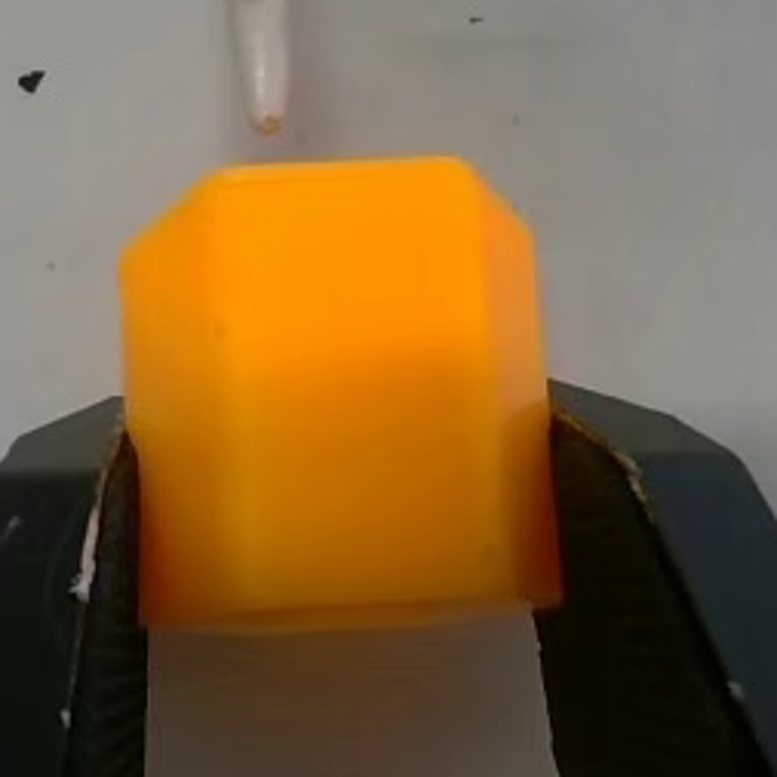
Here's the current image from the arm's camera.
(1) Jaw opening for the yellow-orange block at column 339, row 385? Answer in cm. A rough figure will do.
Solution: around 3 cm
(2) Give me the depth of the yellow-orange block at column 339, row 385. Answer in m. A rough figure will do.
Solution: around 0.08 m
